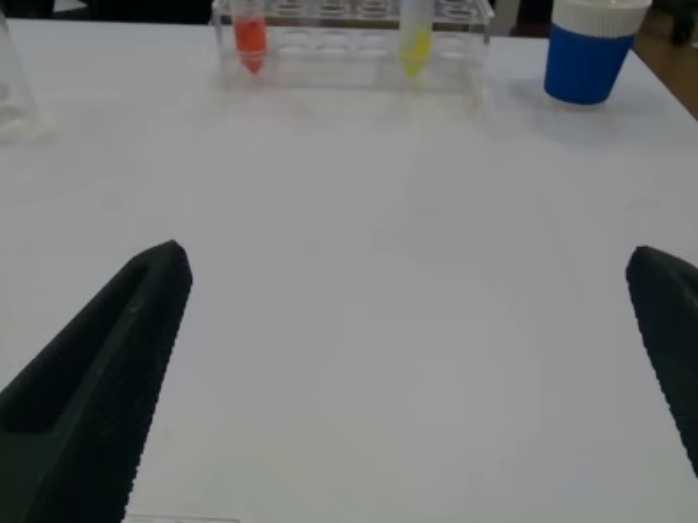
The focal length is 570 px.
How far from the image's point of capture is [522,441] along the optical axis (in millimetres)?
251

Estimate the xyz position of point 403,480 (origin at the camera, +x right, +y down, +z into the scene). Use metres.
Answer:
(0.023, 0.093, 0.237)

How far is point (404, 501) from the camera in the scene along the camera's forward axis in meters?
0.229

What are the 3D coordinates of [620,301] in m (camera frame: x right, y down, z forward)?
(0.157, 0.023, 0.322)

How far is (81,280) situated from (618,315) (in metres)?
0.308

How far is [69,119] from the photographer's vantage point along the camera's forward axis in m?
0.485

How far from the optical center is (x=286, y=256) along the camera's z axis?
0.351 meters

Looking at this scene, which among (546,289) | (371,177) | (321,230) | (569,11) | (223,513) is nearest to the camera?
(223,513)

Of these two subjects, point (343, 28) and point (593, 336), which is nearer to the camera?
point (593, 336)

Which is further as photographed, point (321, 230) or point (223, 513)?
point (321, 230)

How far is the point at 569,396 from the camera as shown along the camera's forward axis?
27.1cm

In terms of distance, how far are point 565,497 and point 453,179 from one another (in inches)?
9.77

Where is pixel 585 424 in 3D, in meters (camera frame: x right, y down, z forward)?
(0.111, 0.076, 0.258)

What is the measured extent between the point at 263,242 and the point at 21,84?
254 mm

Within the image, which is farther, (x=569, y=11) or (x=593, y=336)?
(x=569, y=11)

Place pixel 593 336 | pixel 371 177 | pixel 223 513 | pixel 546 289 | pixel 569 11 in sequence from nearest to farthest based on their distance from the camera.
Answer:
pixel 223 513 < pixel 593 336 < pixel 546 289 < pixel 371 177 < pixel 569 11

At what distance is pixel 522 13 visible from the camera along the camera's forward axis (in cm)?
298.3

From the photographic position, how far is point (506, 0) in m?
1.684

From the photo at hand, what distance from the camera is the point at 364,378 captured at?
27.9cm

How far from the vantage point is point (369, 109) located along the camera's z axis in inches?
19.83

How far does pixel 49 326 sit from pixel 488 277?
0.246 metres

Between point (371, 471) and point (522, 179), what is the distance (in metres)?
0.264

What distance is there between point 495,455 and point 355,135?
297mm
